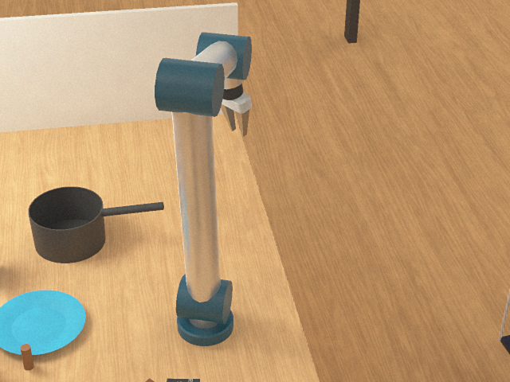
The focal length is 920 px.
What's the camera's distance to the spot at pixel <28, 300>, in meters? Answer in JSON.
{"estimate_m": 2.34}

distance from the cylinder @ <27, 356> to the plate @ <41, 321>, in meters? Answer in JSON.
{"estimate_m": 0.16}

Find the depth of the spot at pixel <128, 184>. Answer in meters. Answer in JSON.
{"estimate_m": 2.79}

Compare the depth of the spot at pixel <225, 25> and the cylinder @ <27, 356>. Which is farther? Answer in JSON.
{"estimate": "spot at pixel <225, 25>"}

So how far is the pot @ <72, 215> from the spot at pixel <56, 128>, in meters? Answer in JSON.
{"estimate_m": 0.52}

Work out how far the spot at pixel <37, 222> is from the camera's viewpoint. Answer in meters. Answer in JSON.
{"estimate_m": 2.56}

